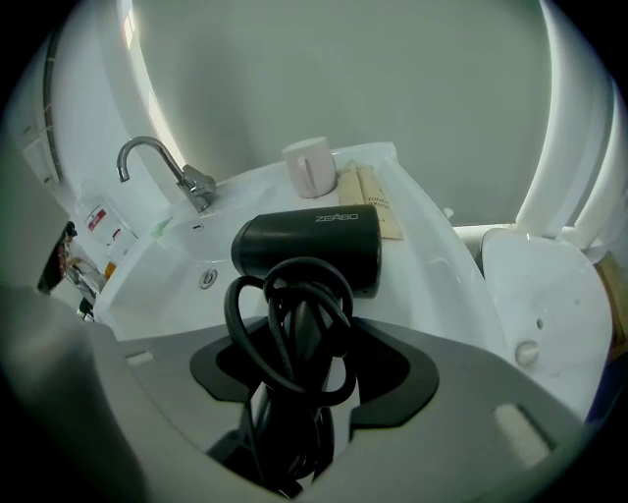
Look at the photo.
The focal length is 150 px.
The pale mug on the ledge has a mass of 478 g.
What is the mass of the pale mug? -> 478 g
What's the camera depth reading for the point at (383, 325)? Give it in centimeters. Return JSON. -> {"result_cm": 8.4}
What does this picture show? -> A wide-angle view from a gripper of a black hair dryer at a white bathroom sink, with a mug, beige packets and a faucet nearby.
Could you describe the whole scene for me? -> A gripper reaches over a white bathroom sink, with a black hair dryer and its coiled cord right in front of it. A pale mug and some beige packets sit on the sink's ledge, and a chrome faucet stands to the left. A white toilet is off to the right, and there are assorted items in the background on the left.
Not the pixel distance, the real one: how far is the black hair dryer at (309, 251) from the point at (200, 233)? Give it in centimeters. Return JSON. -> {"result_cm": 39.7}
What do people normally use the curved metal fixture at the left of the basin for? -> Running water for washing
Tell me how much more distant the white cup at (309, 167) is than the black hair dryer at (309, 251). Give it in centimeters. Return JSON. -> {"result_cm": 11.5}
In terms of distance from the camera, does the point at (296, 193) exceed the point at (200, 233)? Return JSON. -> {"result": false}
